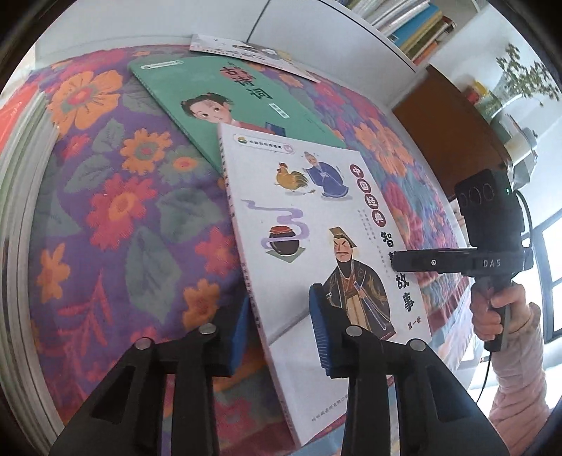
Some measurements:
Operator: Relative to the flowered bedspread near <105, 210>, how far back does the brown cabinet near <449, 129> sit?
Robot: 31.5 cm.
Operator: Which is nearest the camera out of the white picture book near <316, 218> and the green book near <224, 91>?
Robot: The white picture book.
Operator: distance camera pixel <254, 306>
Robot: 10.9 cm.
